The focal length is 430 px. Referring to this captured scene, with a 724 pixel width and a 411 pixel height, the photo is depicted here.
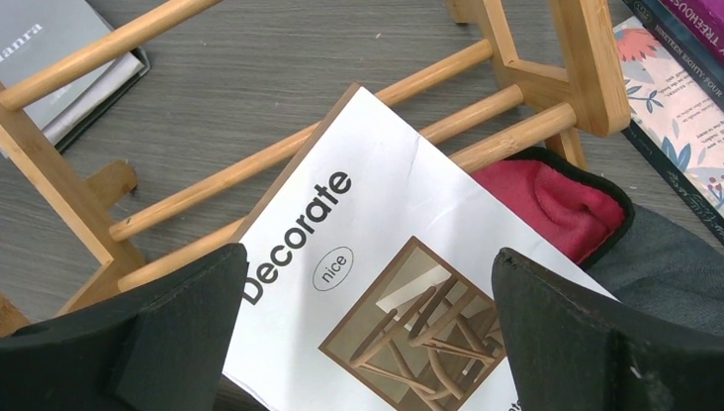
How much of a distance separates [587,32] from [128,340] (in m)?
0.203

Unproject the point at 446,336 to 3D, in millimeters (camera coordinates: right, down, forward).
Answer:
(42, 65, 213)

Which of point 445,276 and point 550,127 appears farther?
point 550,127

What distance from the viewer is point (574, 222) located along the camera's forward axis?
0.284m

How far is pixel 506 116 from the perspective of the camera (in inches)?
13.21

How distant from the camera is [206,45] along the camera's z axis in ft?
1.456

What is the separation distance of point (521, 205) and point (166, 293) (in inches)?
10.41

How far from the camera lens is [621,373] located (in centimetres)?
7.1

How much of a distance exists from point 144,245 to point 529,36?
0.381 m

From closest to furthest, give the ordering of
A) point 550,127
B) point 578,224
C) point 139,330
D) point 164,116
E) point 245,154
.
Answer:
point 139,330
point 550,127
point 578,224
point 245,154
point 164,116

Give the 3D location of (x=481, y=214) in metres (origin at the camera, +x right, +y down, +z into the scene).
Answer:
(0.057, 0.004, 0.204)

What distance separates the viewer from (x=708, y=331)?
0.239 meters

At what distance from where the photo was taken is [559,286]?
103mm

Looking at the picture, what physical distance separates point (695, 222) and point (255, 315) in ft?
0.941

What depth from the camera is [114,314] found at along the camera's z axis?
8.5 cm

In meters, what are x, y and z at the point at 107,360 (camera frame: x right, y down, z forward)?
(-0.044, 0.027, 0.074)

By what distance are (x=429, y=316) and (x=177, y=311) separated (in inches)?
5.48

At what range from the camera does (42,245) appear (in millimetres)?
417

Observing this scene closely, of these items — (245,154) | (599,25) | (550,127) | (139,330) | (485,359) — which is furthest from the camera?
(245,154)

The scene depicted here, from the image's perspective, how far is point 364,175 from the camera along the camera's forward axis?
203mm

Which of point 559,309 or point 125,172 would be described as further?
point 125,172

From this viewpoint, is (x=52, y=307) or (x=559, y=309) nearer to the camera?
(x=559, y=309)

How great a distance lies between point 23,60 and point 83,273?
242 mm
